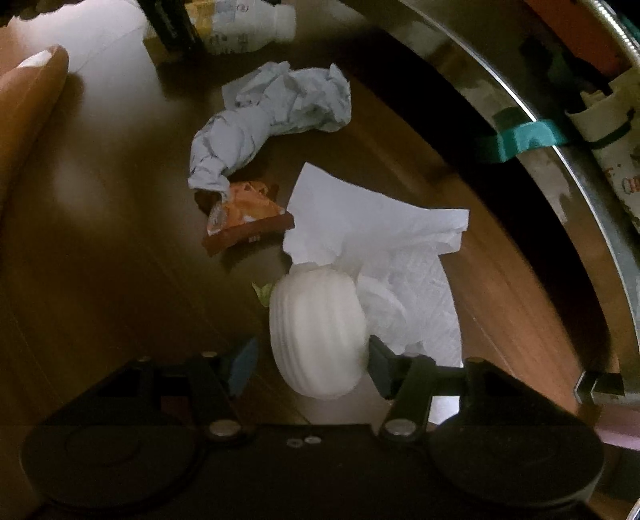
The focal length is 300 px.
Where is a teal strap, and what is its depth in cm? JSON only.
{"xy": [524, 138], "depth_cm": 12.3}
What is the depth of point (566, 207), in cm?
13.4
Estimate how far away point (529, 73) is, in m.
0.128
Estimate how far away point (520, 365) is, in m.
0.219
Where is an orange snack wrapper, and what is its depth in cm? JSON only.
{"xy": [244, 218], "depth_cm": 16.2}
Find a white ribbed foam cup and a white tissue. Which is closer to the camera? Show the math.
White ribbed foam cup: at (317, 334), depth ~ 12.5 cm
White tissue: at (383, 248), depth ~ 19.2 cm
Comparison: 12.5 < 19.2
Closer to the camera: white ribbed foam cup
